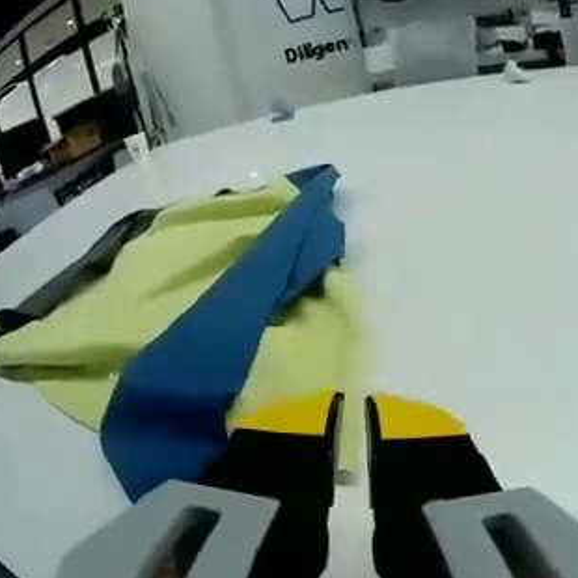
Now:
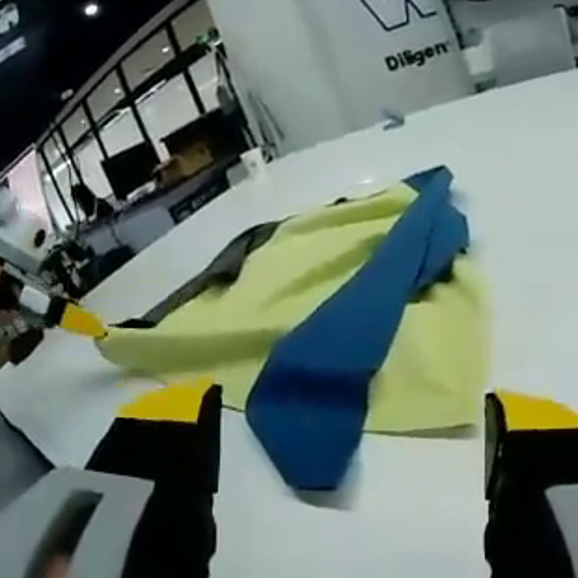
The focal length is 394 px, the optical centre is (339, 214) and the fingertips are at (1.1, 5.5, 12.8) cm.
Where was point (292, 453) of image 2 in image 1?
[146, 482]
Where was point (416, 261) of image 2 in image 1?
[286, 270]
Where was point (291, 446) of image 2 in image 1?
[145, 474]
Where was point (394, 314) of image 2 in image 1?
[256, 329]
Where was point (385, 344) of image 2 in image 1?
[245, 364]
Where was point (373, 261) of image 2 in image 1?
[241, 266]
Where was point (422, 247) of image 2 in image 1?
[293, 254]
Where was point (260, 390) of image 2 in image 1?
[113, 409]
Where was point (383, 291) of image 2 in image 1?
[248, 301]
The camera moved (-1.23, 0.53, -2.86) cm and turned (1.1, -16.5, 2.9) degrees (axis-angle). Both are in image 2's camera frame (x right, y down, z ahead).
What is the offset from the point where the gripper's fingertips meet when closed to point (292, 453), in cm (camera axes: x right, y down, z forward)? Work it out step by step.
Same point in image 1: (146, 482)
Lens distortion: too large to triangulate
Estimated depth ≈ 18.3 cm
Right of the camera ≈ -2.5 cm
Down from the camera ≈ 12.8 cm
Offset = (right, down, depth) − fingertips = (-2.5, 12.8, 18.3) − (1.1, 5.5, 12.8) = (-3.6, 7.3, 5.5) cm
If I closed now, would that point be between the fingertips? no
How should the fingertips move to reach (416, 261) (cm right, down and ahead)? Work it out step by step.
Same point in image 1: (286, 270)
Lens distortion: too large to triangulate
Estimated depth ≈ 30.6 cm
Right of the camera ≈ 6.1 cm
Down from the camera ≈ 3.8 cm
Offset = (right, down, depth) − fingertips = (6.1, 3.8, 30.6) − (1.1, 5.5, 12.8) = (5.0, -1.7, 17.8) cm
If I closed now, would that point be between the fingertips? no
